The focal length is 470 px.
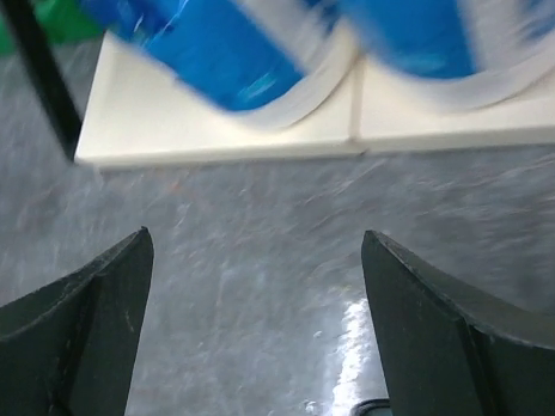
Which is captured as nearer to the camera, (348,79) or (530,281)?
(530,281)

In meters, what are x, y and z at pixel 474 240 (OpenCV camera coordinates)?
(0.099, 0.016, 0.238)

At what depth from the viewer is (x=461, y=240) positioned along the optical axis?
0.791ft

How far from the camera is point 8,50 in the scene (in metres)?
0.494

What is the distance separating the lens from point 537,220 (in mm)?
226

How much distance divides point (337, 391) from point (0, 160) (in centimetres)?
40.6

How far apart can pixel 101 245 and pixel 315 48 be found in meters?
0.237

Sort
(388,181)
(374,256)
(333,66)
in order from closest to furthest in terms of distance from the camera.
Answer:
(374,256)
(333,66)
(388,181)

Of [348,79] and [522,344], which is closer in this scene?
[522,344]

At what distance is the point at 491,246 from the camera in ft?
0.767

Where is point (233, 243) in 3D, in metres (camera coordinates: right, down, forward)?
(-0.029, 0.023, 0.307)

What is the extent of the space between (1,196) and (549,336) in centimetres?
49.1

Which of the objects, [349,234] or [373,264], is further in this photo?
[349,234]

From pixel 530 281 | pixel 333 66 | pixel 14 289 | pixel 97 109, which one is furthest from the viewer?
pixel 14 289

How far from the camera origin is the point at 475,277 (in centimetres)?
23.5

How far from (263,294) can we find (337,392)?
6.9 cm

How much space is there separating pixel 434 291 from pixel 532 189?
16.4 cm

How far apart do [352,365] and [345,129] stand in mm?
126

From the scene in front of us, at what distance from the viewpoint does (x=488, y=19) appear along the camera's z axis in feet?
0.522

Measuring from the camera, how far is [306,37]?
218 millimetres

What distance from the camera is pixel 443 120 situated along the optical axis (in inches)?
9.13

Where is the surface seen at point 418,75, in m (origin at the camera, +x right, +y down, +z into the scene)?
(0.061, -0.057, 0.200)

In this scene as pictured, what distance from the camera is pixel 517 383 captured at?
0.063 meters
